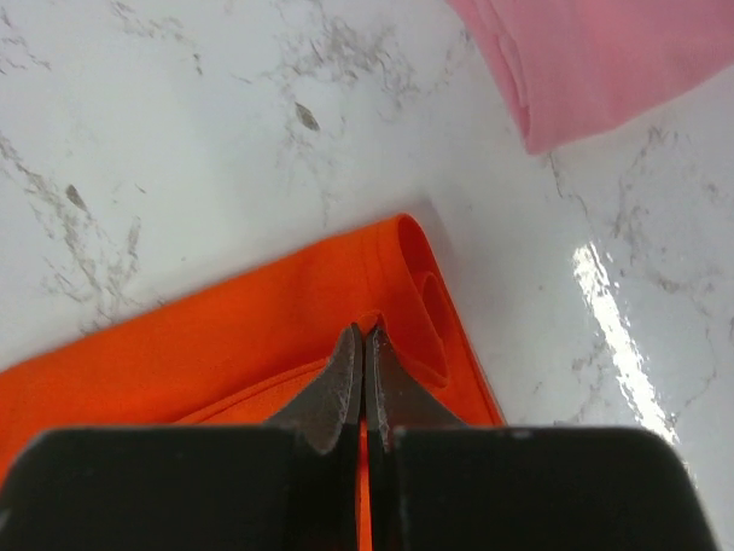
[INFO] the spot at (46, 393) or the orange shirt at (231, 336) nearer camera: orange shirt at (231, 336)
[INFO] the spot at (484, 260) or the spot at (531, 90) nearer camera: spot at (531, 90)
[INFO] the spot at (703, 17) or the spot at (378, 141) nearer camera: spot at (703, 17)
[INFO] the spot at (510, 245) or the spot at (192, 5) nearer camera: spot at (510, 245)
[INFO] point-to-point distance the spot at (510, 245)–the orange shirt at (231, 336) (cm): 12.1
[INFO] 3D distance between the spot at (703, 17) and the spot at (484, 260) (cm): 9.2
